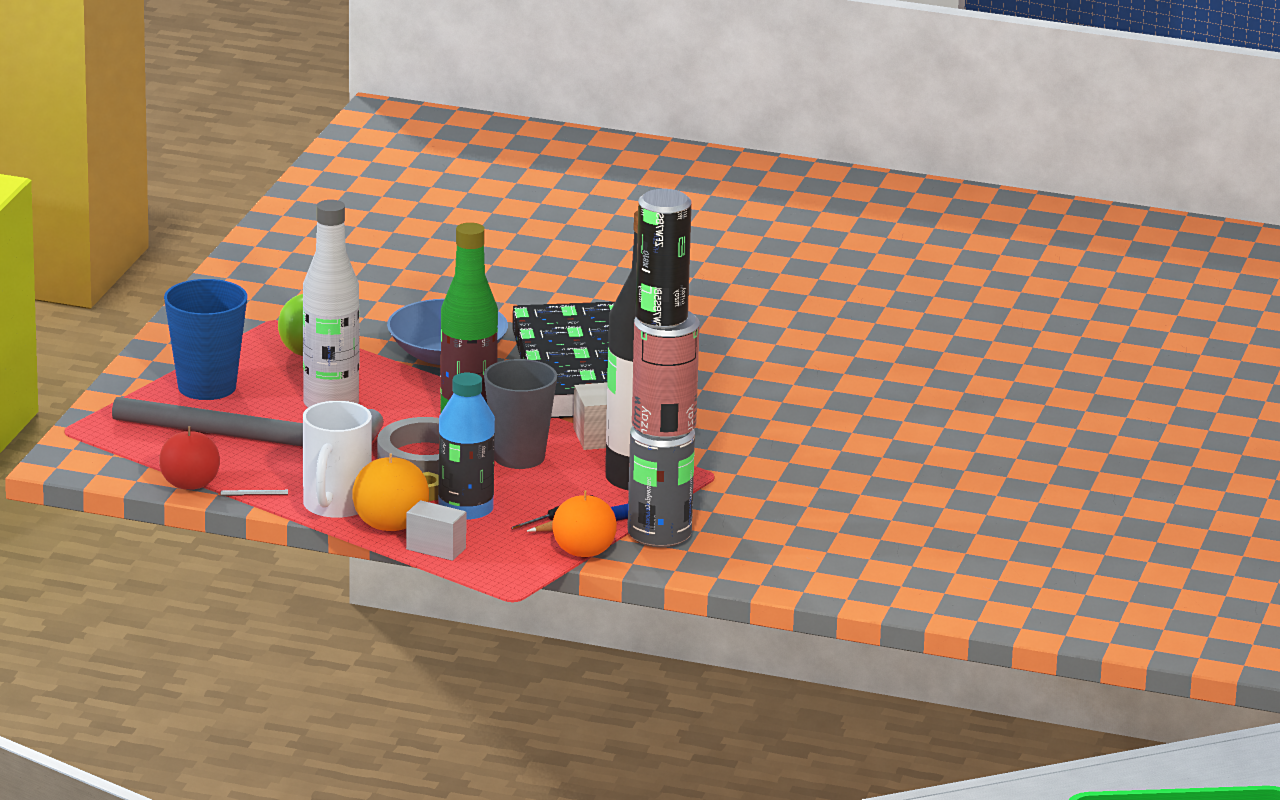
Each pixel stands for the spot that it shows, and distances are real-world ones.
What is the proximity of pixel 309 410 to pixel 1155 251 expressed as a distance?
3.772 ft

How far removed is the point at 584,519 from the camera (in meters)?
5.266

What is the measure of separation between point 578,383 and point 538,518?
0.276m

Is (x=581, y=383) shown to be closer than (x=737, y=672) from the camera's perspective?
Yes

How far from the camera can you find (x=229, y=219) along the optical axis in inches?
304.62

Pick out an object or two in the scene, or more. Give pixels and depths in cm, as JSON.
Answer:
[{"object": "cup", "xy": [206, 335], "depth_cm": 555.3}, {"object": "can", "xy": [663, 258], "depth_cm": 518.3}]

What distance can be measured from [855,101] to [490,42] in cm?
45.7

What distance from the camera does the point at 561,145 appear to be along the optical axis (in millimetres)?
6236

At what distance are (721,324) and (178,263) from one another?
6.401ft

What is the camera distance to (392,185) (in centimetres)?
612.0

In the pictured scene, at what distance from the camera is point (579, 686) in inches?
256.33

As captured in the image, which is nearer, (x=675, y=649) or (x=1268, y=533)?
(x=1268, y=533)

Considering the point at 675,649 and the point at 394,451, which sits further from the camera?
the point at 675,649

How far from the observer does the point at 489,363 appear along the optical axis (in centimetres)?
550.6

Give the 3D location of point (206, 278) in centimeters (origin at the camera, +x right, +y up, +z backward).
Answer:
(-49.0, 13.7, -587.9)

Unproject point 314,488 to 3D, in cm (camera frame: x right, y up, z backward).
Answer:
(-33.5, -9.1, -535.9)

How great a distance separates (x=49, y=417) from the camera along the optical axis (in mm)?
7141

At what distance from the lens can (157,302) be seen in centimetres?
747.6
